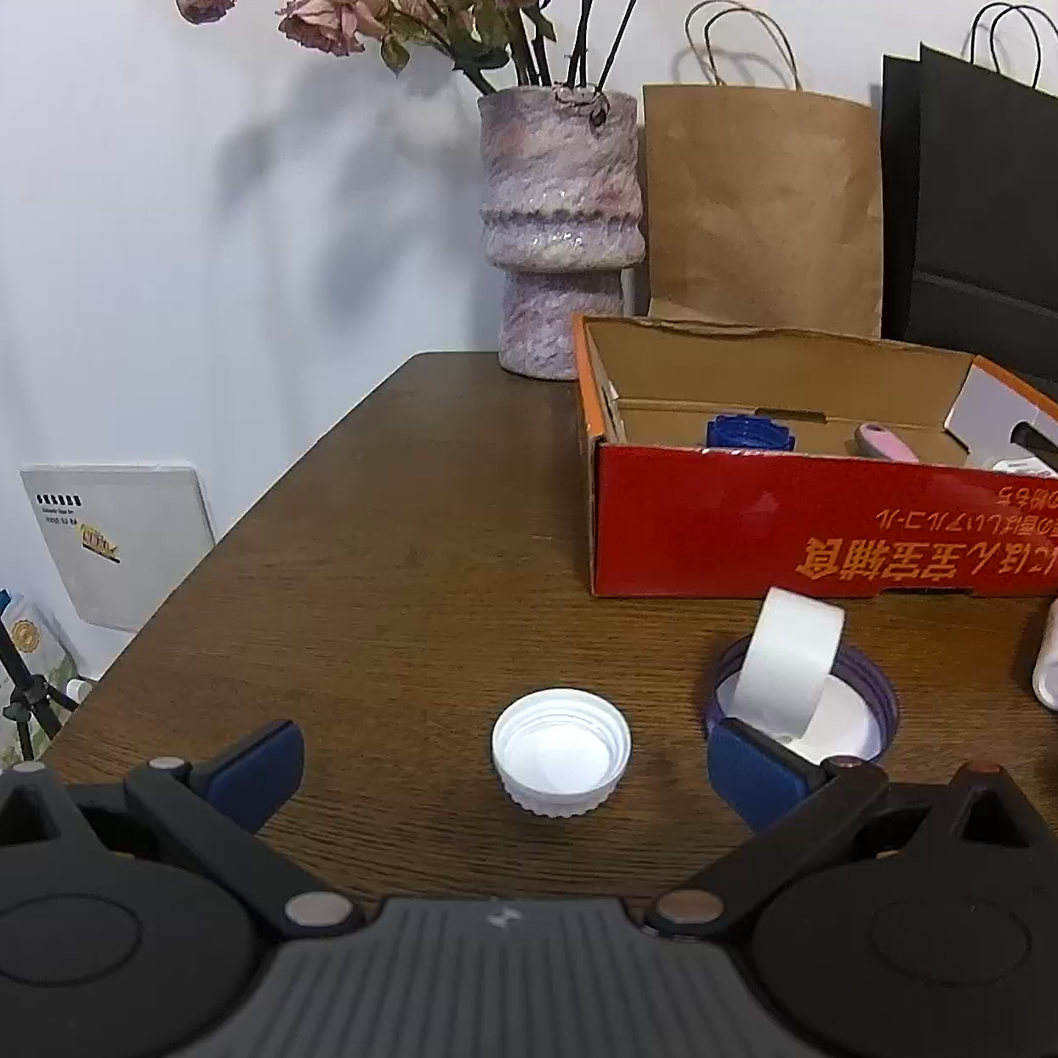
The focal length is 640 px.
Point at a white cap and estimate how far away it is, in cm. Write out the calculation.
Location: (560, 742)
Edge pixels: (492, 753), (629, 753)
Apparent span = 629 - 492 = 137 px
Actual span ~ 4.0 cm
Depth = focal length * actual span / apparent span = 640 * 4.0 / 137 = 18.7 cm
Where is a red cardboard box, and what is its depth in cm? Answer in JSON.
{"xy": [682, 516], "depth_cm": 23.8}
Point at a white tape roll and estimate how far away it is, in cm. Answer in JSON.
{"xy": [796, 639], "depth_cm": 17.4}
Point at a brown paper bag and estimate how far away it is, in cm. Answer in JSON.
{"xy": [763, 182], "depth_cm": 42.0}
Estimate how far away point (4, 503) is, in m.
0.92
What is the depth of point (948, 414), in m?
0.42
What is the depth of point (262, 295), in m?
0.63
